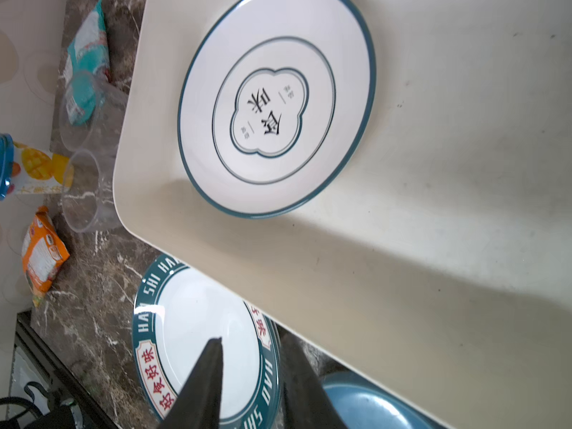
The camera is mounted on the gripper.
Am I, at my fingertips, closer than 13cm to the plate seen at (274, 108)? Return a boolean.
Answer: False
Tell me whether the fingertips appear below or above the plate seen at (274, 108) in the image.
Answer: Below
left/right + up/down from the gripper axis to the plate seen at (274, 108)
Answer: Right 2.4cm / up 6.8cm
